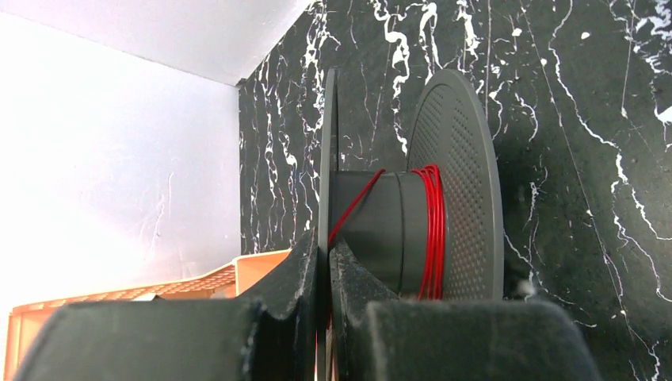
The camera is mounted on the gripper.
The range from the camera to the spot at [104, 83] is 58 centimeters.
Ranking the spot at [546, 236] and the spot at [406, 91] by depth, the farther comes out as the spot at [406, 91].
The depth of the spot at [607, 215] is 21 centimeters.
